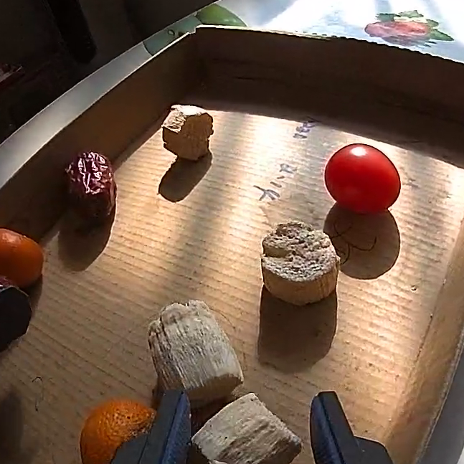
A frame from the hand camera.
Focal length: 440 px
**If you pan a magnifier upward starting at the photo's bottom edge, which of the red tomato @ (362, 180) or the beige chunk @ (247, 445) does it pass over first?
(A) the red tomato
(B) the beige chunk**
B

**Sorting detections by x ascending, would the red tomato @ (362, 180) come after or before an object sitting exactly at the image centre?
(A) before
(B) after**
B

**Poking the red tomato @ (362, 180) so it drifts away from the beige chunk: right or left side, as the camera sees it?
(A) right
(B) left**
B

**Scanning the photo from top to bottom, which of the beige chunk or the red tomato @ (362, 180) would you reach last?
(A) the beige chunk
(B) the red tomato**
A

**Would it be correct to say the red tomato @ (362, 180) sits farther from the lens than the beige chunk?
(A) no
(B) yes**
B

